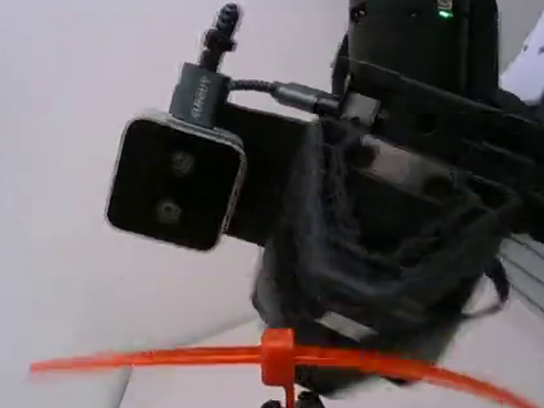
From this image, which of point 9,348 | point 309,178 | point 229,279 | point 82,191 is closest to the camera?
point 309,178

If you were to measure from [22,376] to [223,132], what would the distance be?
2.220 ft

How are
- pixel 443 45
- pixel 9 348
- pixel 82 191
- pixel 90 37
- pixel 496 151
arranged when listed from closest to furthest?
pixel 496 151 < pixel 443 45 < pixel 9 348 < pixel 90 37 < pixel 82 191

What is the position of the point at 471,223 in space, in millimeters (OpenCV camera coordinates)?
(53, 5, 130)

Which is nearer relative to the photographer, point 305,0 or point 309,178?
point 309,178

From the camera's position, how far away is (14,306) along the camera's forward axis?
0.76 meters

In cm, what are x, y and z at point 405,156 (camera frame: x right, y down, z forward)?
(3.9, -1.4, 14.7)

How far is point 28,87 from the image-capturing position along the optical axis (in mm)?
865

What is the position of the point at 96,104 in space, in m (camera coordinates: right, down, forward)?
(-0.300, -0.170, 0.878)

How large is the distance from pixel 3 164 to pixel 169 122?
0.84 m

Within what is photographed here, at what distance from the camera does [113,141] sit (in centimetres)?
89.6

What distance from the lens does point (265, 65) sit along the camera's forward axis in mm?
881

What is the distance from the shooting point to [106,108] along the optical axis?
88.1 centimetres

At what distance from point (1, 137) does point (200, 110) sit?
33.01 inches

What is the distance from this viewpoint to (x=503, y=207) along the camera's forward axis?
137mm

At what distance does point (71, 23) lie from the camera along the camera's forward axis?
0.84 meters

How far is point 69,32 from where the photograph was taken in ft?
2.78

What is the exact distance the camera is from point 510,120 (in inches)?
6.30

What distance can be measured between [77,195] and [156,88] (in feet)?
0.79

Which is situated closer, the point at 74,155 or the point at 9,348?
the point at 9,348

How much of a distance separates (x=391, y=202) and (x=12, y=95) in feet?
2.89

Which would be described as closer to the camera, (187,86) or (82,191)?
(187,86)

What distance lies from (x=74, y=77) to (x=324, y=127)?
81.7cm
